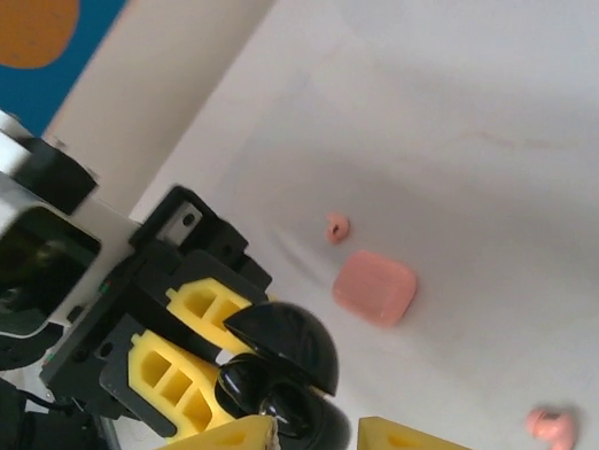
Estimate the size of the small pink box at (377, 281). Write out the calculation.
Real size ≈ 4.4 cm
Opposite edges: (360, 317), (389, 258)
Size in the image = √((389 − 360)² + (317 − 258)²) = 66 px
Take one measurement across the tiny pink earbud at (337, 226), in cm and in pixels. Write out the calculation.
Real size ≈ 2.3 cm
Opposite edges: (337, 214), (337, 242)
Size in the image = 242 − 214 = 28 px
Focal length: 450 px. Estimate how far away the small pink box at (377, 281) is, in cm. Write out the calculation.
Depth = focal length × real size / size in the image = 450 × 4.4 / 66 = 30.0 cm
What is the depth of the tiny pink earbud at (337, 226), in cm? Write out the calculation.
Depth = focal length × real size / size in the image = 450 × 2.3 / 28 = 37.0 cm
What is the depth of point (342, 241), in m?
0.360
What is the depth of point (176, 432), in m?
0.158
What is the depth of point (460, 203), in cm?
30.5
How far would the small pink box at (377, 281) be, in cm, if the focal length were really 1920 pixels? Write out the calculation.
Depth = focal length × real size / size in the image = 1920 × 4.4 / 66 = 128.0 cm
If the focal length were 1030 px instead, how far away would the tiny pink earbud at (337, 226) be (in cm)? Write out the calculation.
Depth = focal length × real size / size in the image = 1030 × 2.3 / 28 = 84.6 cm
